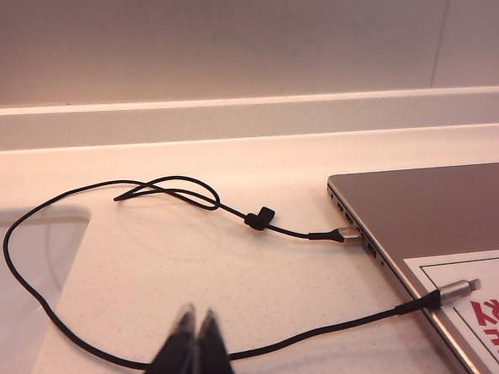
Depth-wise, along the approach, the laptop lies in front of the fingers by 183 millimeters.
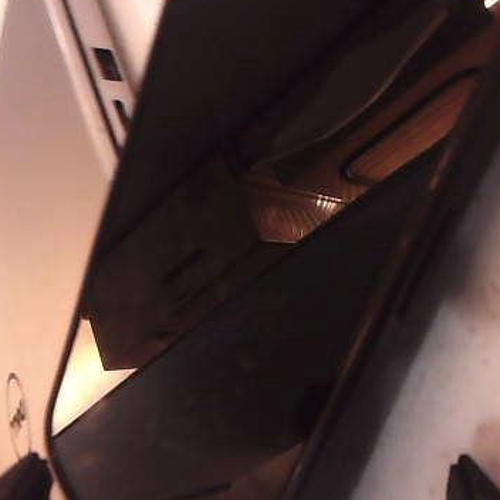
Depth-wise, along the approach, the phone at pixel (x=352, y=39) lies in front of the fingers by 44 millimeters.
